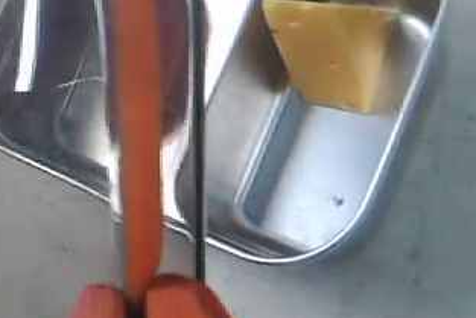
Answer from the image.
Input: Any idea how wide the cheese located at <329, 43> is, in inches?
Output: About 1.9 in
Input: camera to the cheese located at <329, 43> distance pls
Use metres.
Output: About 0.324 m
